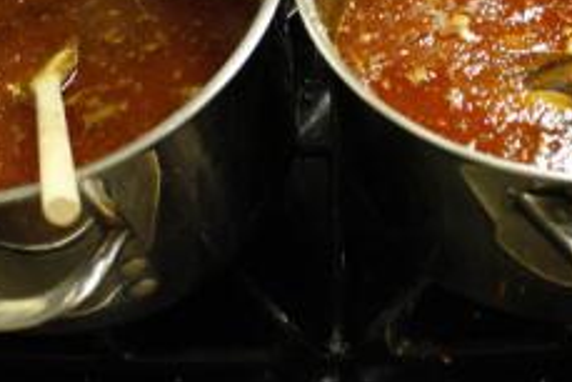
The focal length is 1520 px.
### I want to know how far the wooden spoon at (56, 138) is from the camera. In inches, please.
28.3 inches

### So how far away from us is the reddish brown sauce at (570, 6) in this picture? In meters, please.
0.878 meters

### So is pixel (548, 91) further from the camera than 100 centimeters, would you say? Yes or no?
No

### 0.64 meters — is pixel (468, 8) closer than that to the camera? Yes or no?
No

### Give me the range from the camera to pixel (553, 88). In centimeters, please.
80.8 centimeters

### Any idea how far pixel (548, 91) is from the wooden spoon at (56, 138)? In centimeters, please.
26.4 centimeters

